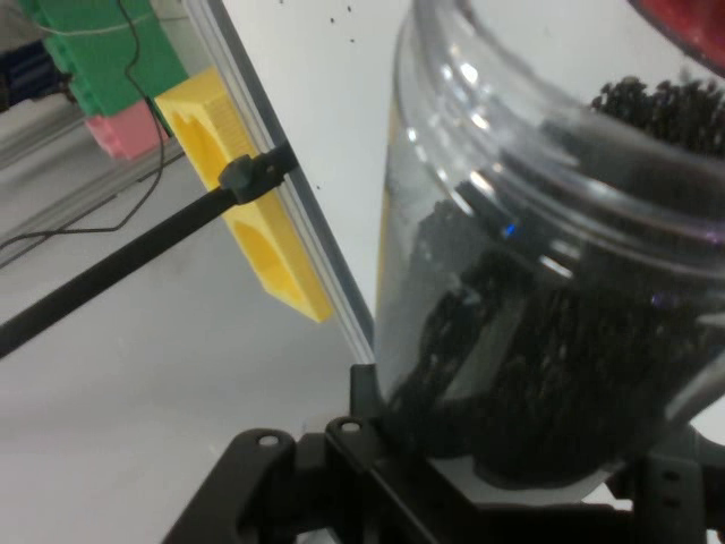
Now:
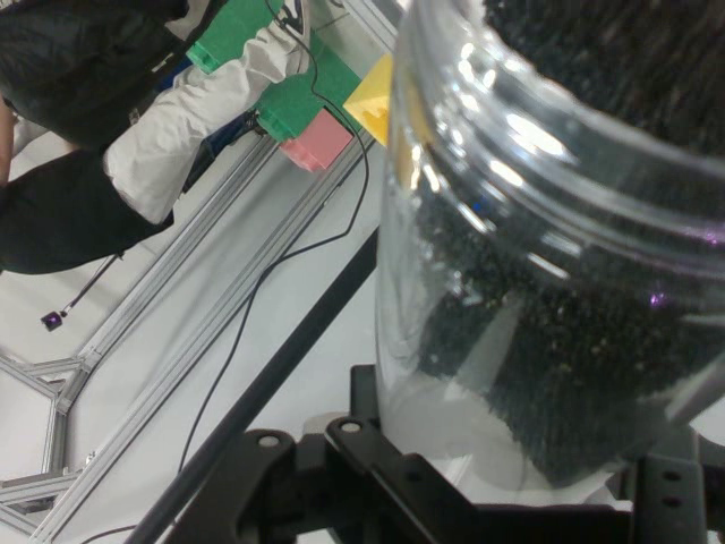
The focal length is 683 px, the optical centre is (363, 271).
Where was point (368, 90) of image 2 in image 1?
[185, 92]
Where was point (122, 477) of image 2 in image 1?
out of view
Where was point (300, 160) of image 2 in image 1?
[104, 142]
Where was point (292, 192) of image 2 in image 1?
[86, 171]
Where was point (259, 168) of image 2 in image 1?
[58, 135]
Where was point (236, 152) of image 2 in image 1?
[35, 111]
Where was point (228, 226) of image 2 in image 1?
[0, 185]
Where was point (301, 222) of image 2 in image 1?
[85, 206]
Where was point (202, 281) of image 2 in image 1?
out of view
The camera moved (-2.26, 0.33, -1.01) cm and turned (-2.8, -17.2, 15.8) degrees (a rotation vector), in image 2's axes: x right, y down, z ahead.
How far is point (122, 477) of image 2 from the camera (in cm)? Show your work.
Same point in image 1: out of view, so can't triangulate
Depth ~ 193.8 cm
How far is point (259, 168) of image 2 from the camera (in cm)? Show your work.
Same point in image 1: (58, 135)
Lens distortion: small
With the camera's turn undone = (58, 135) rotated by (2.8, 17.2, -15.8) degrees = (250, 168)
Shift in x = 250 - 259 = -9 px, too small to triangulate
Depth ~ 276.5 cm
